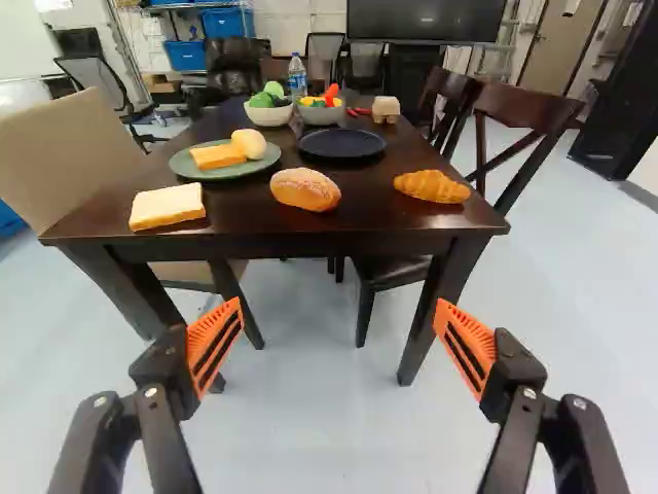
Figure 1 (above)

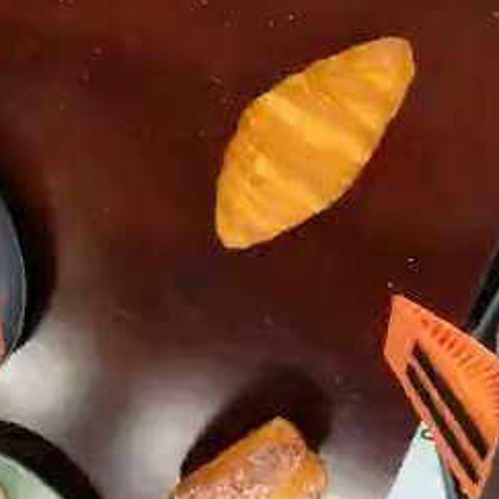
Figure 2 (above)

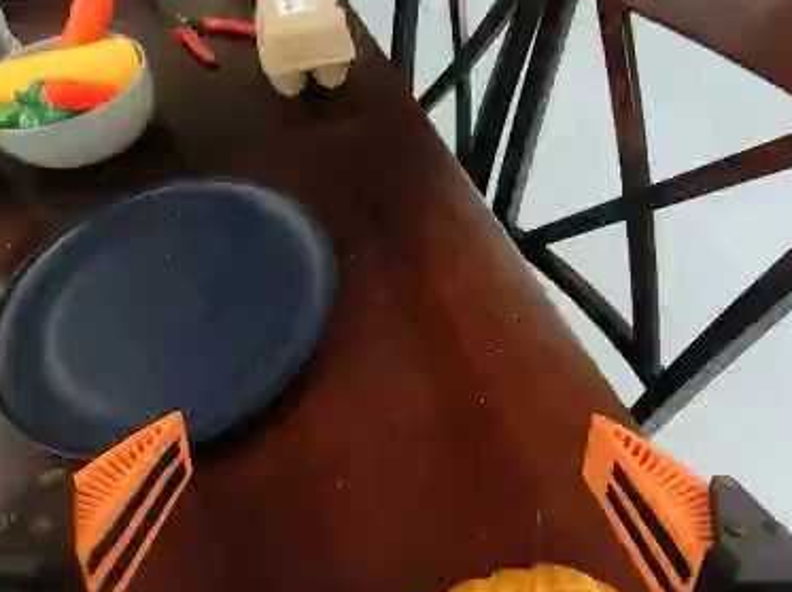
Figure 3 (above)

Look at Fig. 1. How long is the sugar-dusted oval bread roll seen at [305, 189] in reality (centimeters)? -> Roughly 13 centimetres
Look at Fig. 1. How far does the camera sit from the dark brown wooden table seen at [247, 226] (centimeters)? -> Roughly 40 centimetres
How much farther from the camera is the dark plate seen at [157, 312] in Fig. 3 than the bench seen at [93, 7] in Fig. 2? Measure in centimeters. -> 8 centimetres
